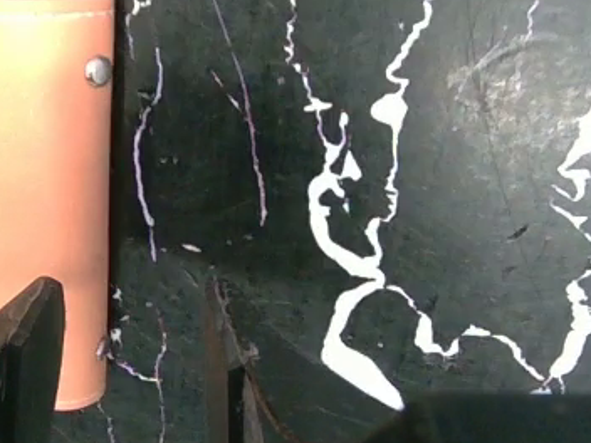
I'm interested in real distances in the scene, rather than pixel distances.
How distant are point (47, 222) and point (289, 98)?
0.061m

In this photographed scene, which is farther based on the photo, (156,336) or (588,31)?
(156,336)

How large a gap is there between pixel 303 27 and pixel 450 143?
0.040 metres

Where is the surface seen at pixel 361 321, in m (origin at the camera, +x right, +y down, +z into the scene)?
(0.015, 0.024, 0.184)

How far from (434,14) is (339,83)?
0.023 meters

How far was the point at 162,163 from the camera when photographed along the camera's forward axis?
6.66 inches

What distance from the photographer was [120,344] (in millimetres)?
195

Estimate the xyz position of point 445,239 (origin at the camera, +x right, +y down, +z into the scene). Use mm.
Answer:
(33, 4, 172)

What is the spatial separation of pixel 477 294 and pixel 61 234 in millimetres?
97

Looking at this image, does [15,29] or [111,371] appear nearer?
[15,29]

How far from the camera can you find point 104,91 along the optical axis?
15.6 centimetres

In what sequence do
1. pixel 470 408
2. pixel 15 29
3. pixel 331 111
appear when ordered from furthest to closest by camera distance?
1. pixel 331 111
2. pixel 15 29
3. pixel 470 408

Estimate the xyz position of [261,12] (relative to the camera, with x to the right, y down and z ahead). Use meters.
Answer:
(-0.008, -0.044, 0.152)

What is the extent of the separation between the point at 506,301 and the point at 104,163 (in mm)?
98

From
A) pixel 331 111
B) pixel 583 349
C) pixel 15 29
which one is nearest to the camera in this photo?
pixel 15 29

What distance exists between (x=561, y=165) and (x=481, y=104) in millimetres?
21

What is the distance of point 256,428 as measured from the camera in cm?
7.5

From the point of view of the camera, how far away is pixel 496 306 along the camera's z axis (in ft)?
0.586

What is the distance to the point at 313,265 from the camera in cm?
17.8

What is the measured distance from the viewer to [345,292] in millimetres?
181

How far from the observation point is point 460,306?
179 millimetres

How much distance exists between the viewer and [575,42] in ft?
0.494

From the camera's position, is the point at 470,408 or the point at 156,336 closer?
the point at 470,408
